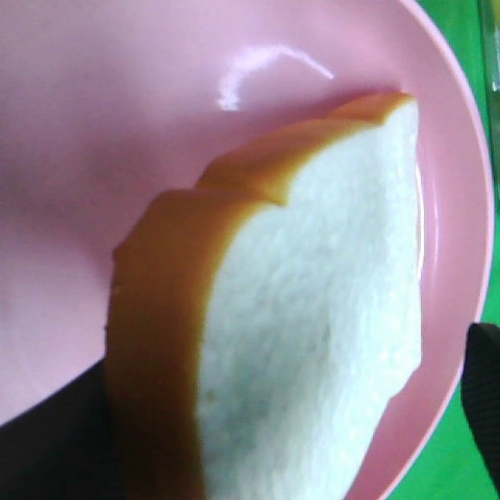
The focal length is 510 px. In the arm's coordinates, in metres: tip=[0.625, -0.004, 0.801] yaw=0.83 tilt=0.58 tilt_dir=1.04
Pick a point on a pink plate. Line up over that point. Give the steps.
Pink plate: at (114, 96)
Spot straight below the gripper: (214, 285)
Error right in the image ≈ -0.027 m
Error up in the image ≈ 0.059 m
Image right, in the arm's axes = (cos(yaw), sin(yaw)) = (cos(0.83), sin(0.83)) = (0.675, 0.738)
Image up, in the arm's axes = (-sin(yaw), cos(yaw)) = (-0.738, 0.675)
Move = error right × image right + error up × image up = -0.027 × (0.675, 0.738) + 0.059 × (-0.738, 0.675) = (-0.062, 0.020) m
Target = tip + move = (0.625, -0.004) + (-0.062, 0.020) = (0.563, 0.016) m
Distance to move = √((-0.062)² + 0.020²) = 0.065 m
Lined up before moving (within 0.02 m)? 0.065 ≥ 0.02, so no
